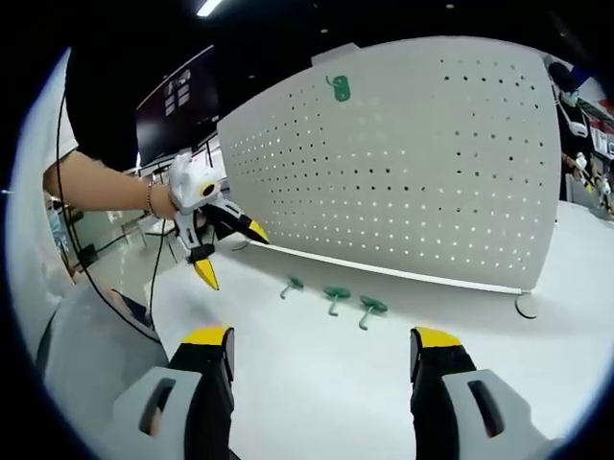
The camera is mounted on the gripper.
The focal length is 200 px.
the depth at point [394, 319], in mm? Number only.
Answer:
246
the depth at the pegboard at pixel [413, 172], in mm? Number only.
Answer:
249
the depth at point [386, 200], in mm? Number only.
Answer:
292
the depth at point [249, 326], in mm? Number only.
Answer:
276
the depth at point [237, 269], in mm? Number only.
Answer:
449
